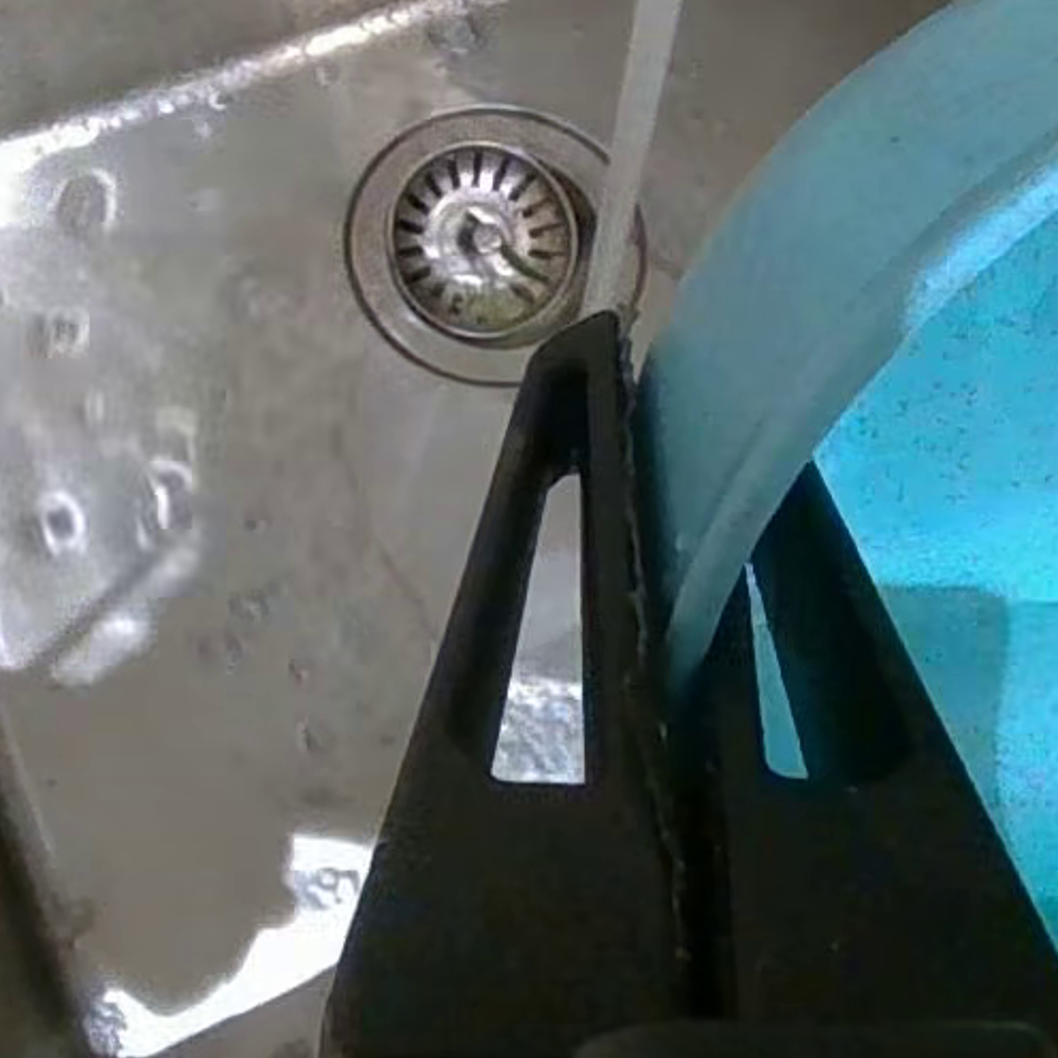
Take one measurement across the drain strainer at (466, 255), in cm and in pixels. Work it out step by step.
Real size ≈ 11.1 cm
Opposite edges: (446, 375), (491, 109)
Size in pixels = sqrt((491 - 446)^2 + (375 - 109)^2) = 270 px
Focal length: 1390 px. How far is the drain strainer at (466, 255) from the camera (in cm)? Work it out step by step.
Distance from the camera = focal length * real size / size in pixels = 1390 * 11.1 / 270 = 57.1 cm
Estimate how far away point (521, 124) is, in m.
0.558
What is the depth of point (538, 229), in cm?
54.8
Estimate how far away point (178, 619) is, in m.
0.494
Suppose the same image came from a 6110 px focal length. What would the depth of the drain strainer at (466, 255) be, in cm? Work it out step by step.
Distance from the camera = focal length * real size / size in pixels = 6110 * 11.1 / 270 = 251.2 cm
